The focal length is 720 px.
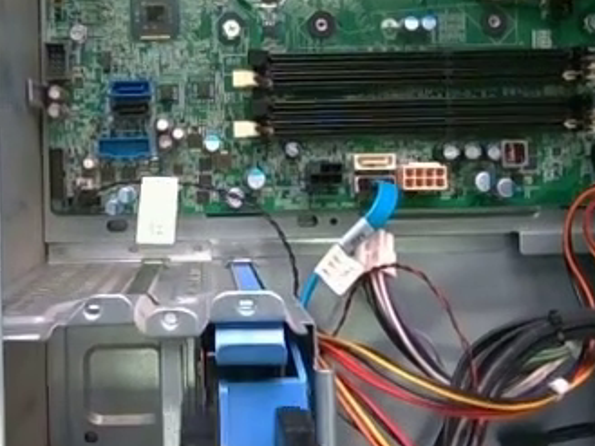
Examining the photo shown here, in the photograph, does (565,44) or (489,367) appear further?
(565,44)

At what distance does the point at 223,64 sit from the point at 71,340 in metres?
0.142

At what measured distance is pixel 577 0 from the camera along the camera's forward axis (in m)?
0.323

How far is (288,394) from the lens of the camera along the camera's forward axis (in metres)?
0.173

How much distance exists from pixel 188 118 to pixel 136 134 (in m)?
0.024

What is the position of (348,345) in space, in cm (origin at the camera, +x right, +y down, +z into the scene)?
(1.8, 4.6, 27.9)

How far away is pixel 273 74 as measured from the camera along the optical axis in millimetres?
301

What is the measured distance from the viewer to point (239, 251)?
319mm

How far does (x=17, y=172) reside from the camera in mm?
262

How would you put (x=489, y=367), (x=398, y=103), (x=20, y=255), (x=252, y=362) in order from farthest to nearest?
(x=398, y=103) → (x=489, y=367) → (x=20, y=255) → (x=252, y=362)

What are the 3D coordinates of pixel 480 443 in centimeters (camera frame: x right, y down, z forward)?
(6.6, 8.1, 28.2)

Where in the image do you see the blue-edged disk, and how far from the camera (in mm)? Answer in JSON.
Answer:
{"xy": [257, 378], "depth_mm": 174}

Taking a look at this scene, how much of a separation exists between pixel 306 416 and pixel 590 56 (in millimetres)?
225

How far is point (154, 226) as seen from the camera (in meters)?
0.244

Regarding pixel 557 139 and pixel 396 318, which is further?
pixel 557 139

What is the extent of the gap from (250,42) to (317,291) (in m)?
0.114

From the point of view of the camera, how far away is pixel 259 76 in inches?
11.53

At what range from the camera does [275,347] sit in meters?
0.166
